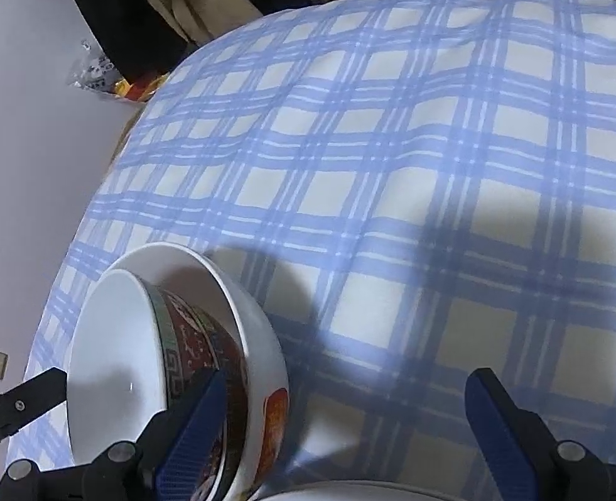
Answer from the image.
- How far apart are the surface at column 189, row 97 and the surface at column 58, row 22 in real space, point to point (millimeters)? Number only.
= 921
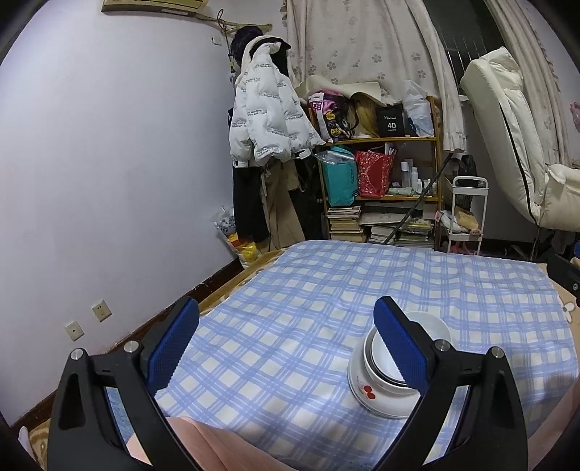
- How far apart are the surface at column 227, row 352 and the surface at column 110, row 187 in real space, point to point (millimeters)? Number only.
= 985
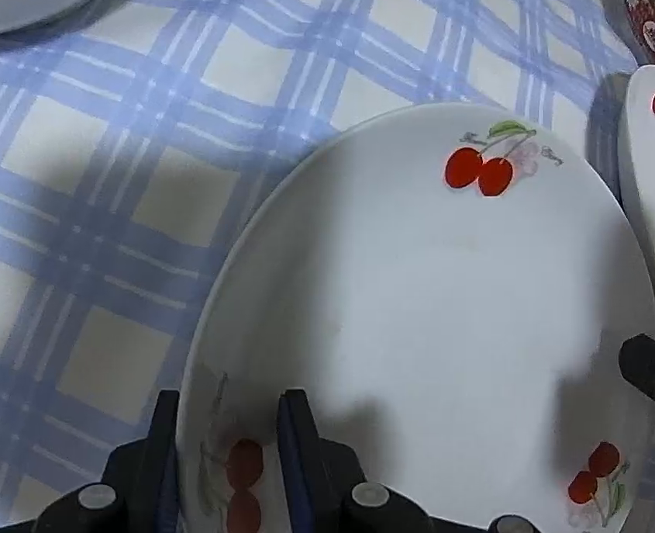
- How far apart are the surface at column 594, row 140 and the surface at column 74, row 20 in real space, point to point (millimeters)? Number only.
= 249
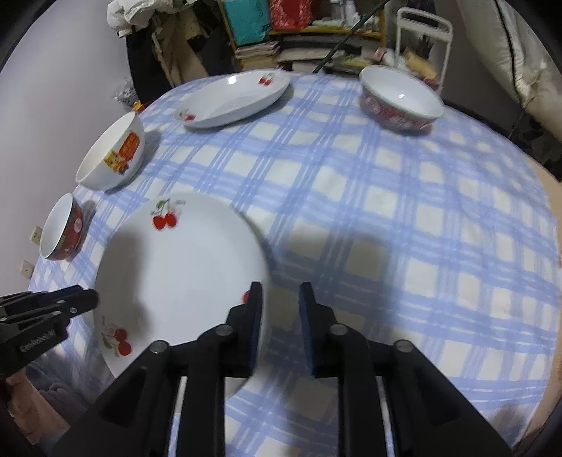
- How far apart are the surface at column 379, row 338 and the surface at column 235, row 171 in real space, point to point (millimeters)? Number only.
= 204
